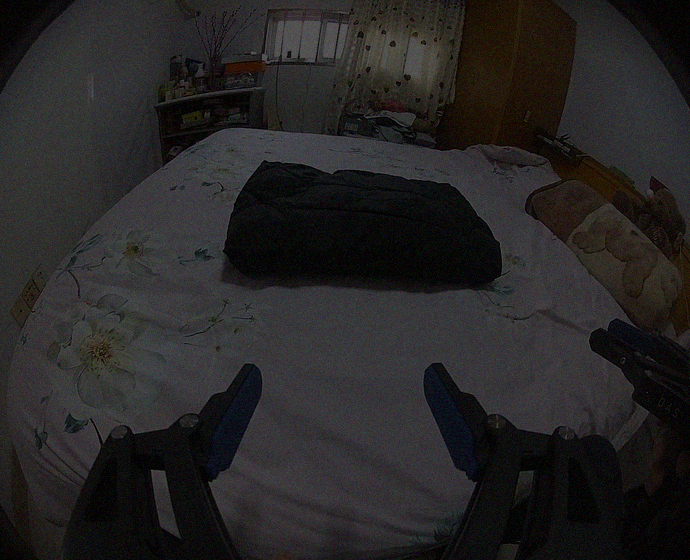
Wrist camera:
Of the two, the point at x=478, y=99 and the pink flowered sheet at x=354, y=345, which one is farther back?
point at x=478, y=99
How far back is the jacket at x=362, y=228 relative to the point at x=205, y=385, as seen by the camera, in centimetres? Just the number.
11.6
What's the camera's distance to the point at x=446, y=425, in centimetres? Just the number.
8.6
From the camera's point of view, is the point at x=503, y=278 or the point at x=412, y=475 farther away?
point at x=503, y=278
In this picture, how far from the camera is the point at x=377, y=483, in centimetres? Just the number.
20.7
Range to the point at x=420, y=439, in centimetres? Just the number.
24.3
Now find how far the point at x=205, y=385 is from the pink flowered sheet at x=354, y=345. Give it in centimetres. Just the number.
18.0
